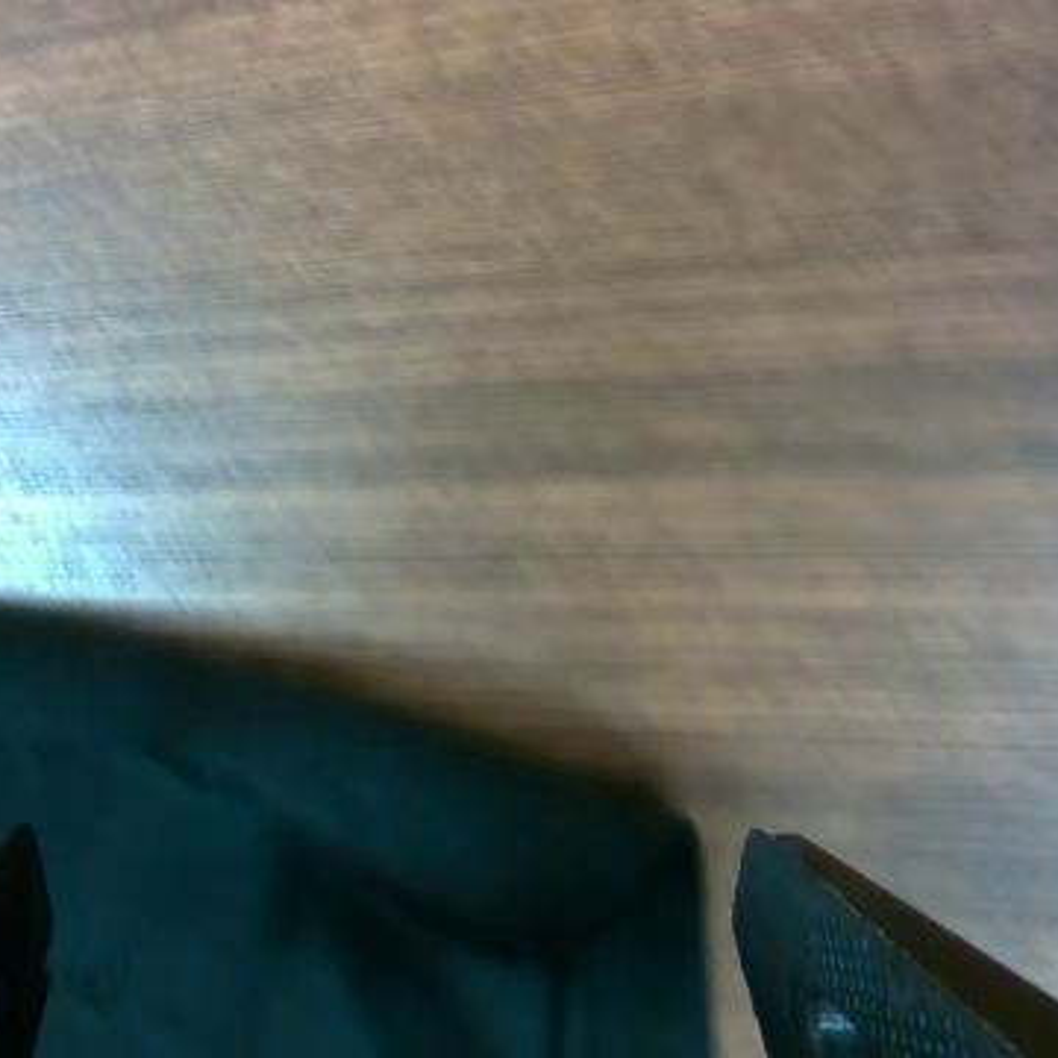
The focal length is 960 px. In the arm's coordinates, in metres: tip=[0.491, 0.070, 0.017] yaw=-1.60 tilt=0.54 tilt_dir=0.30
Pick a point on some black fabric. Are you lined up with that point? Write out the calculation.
Black fabric: pixel (348, 886)
Spot straight below the gripper: (449, 822)
Offset right in the picture ≈ -0.014 m
Offset up in the picture ≈ -0.008 m
Picture right, in the arm's axes = (cos(yaw), sin(yaw)) = (cos(-1.60), sin(-1.60)) = (-0.029, -1.000)
Picture up, in the arm's axes = (-sin(yaw), cos(yaw)) = (1.000, -0.029)
Move = offset right × picture right + offset up × picture up = -0.014 × (-0.029, -1.000) + (-0.008) × (1.000, -0.029) = (-0.008, 0.014) m
Goal = tip + move = (0.491, 0.070) + (-0.008, 0.014) = (0.483, 0.084) m
Length of the move = √((-0.008)² + 0.014²) = 0.016 m
Lined up (within 0.02 m)? 0.016 < 0.02, so yes
